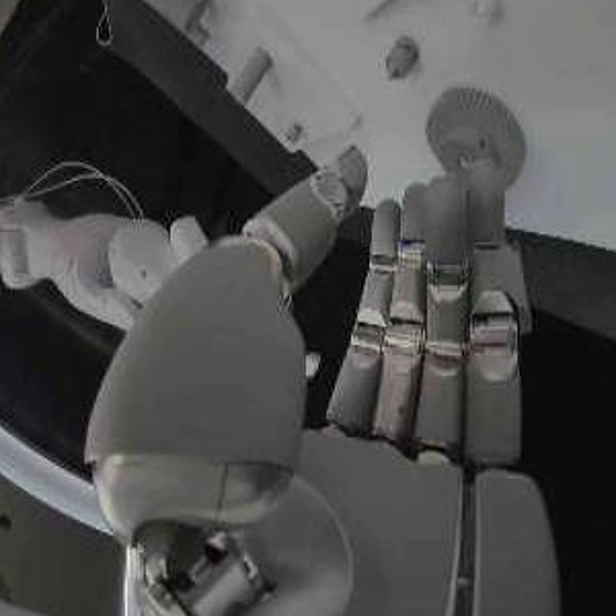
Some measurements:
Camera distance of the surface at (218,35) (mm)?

205 millimeters

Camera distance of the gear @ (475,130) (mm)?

117 millimeters

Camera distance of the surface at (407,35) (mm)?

108 millimeters

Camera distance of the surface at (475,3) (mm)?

64 millimeters

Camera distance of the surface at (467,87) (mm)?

111 millimeters

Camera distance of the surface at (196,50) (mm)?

270 millimeters

